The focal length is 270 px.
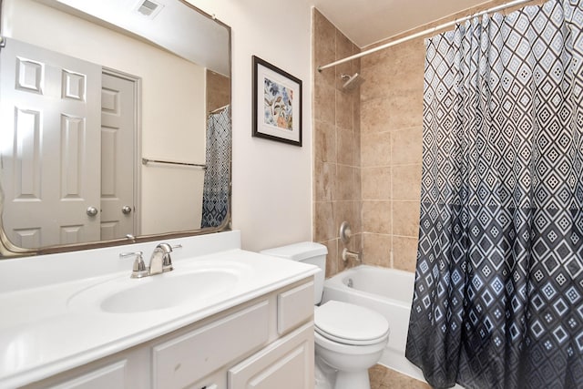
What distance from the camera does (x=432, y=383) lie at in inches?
52.6

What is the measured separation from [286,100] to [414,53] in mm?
1254

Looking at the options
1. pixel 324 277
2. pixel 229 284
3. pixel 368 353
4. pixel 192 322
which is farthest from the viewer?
pixel 324 277

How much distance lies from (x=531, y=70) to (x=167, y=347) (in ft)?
5.79

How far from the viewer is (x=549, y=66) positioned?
1183mm

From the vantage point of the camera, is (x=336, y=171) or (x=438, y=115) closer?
(x=438, y=115)

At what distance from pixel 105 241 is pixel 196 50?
2.97 ft

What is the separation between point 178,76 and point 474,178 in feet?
4.89

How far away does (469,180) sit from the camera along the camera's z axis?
136 cm

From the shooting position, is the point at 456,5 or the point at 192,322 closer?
the point at 192,322

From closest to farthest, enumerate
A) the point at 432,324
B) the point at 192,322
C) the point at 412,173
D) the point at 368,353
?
the point at 192,322, the point at 368,353, the point at 432,324, the point at 412,173

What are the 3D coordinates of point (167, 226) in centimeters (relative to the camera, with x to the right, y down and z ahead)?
(-52, 13, 111)

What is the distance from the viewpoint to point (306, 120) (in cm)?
186

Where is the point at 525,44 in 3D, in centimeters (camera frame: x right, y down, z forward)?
(109, -70, 124)

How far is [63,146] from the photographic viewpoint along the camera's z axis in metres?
0.86

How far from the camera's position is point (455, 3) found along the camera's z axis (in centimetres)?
188

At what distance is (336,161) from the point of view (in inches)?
82.7

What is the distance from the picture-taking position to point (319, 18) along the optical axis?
1.94 meters

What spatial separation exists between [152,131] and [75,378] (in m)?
0.86

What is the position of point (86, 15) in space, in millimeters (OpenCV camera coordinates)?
(-706, -614, 914)

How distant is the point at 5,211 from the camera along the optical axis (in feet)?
2.53

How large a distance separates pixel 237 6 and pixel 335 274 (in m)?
1.82
